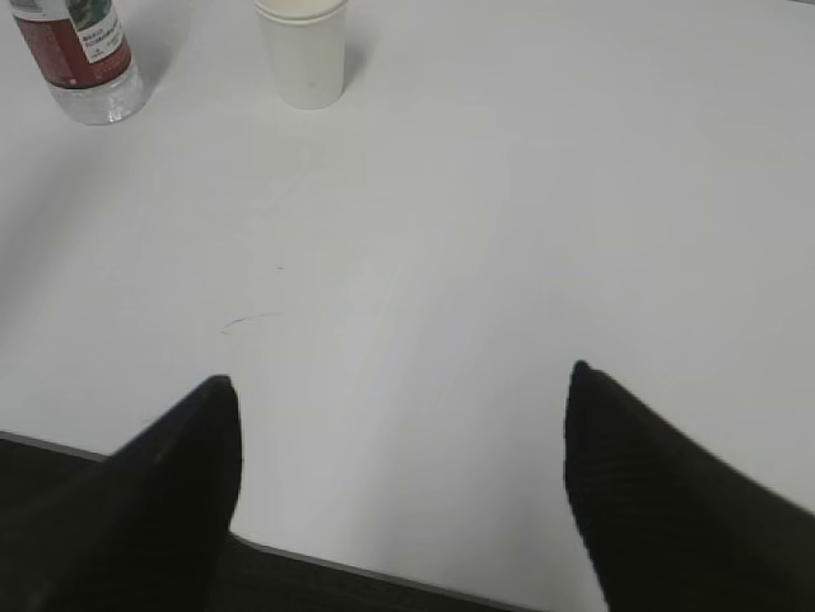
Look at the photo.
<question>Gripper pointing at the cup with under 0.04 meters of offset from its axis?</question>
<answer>nope</answer>
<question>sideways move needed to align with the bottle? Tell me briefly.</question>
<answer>Looks like 0.218 meters left.</answer>
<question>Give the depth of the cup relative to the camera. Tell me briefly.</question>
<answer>About 0.444 meters.</answer>
